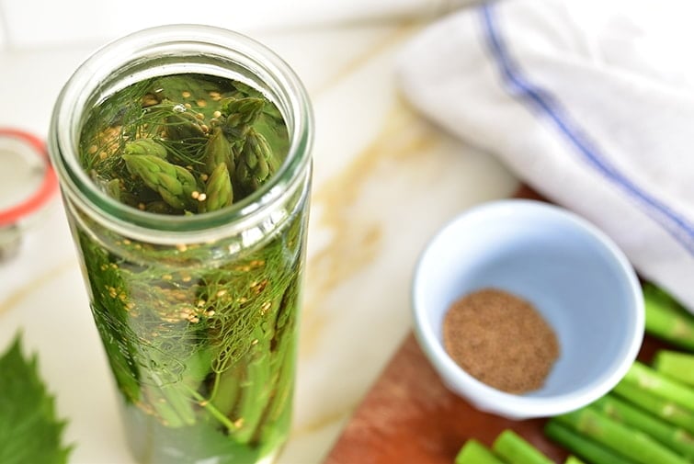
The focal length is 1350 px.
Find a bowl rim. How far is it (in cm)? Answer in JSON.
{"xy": [521, 401], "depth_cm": 52.7}
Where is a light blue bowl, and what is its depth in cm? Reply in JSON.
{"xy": [546, 282], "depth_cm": 60.9}
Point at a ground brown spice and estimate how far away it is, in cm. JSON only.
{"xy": [500, 340], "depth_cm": 58.3}
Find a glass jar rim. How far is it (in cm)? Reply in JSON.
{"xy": [176, 222], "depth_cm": 40.1}
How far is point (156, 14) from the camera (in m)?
0.632
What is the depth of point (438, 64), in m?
0.649
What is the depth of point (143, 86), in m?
0.453
